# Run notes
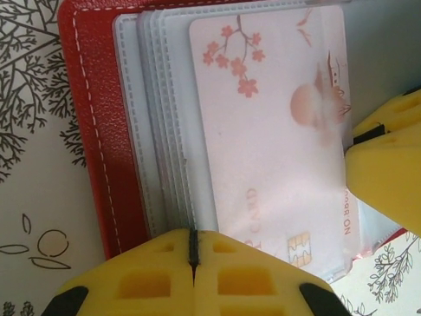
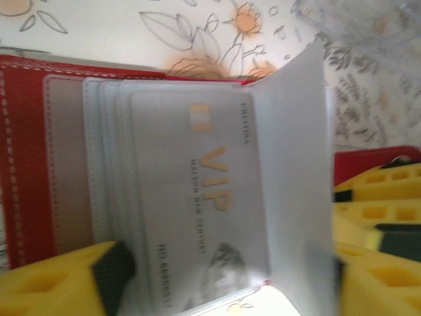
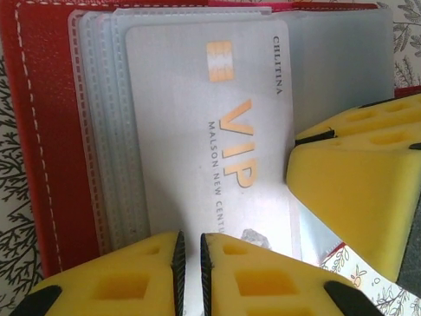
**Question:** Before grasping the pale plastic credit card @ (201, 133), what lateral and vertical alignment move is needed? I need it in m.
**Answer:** 0.002 to the right, 0.028 up

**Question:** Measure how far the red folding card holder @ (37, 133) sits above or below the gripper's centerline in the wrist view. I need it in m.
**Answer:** 0.037 up

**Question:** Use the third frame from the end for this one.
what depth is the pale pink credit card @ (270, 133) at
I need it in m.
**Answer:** 0.097

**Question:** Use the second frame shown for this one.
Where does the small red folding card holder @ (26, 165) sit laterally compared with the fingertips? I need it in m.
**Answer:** 0.066 to the left

